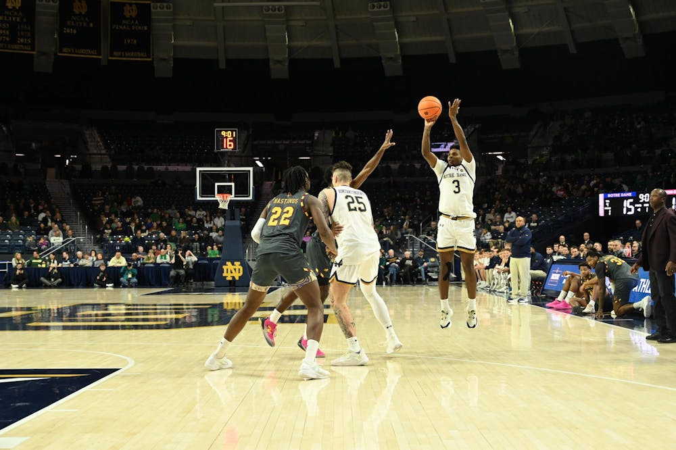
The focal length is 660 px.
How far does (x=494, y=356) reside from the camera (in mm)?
7156

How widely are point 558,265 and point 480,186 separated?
55.8 ft

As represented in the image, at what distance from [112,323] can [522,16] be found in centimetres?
2348

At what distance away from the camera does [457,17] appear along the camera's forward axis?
28.9 metres

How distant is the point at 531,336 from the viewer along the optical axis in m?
8.84

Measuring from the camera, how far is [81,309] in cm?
1346

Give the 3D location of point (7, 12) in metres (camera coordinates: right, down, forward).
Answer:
(-12.73, -8.18, 25.41)

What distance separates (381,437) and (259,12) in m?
27.6

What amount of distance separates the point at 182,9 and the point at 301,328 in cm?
2280

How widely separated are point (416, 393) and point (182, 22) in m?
27.4

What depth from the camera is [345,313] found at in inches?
269

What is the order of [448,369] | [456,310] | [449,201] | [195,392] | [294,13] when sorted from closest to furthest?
[195,392], [448,369], [449,201], [456,310], [294,13]

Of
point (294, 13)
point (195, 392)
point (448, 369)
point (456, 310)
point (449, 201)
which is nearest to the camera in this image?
point (195, 392)

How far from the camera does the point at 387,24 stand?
28.6m

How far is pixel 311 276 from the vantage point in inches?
241

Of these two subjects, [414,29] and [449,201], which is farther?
[414,29]

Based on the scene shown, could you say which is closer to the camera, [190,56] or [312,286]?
[312,286]

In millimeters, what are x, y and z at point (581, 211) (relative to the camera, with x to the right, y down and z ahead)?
(9311, -529, 25234)

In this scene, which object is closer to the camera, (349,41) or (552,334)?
(552,334)

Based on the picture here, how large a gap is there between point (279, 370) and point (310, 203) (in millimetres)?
1667

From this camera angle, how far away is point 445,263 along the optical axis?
340 inches

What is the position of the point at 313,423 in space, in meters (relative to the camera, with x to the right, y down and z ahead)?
(-0.16, 1.31, 4.35)

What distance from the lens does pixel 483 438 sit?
3.97 metres
